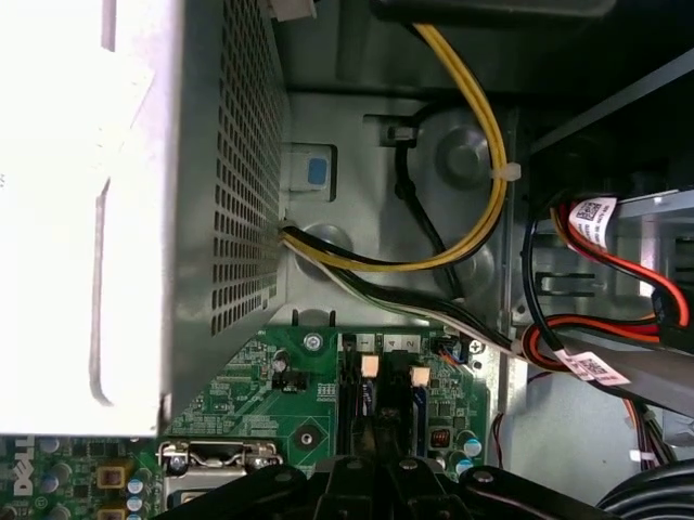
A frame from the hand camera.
depth of the perforated metal box at (217, 164)
Answer in centimeters. Answer: 6.8
Quick one: the surface at (239, 395) or the surface at (105, 430), which is farther out from the camera? Answer: surface at (239, 395)
how far away is the surface at (119, 473) from the camera in this shot
Answer in centimeters. Answer: 18.2
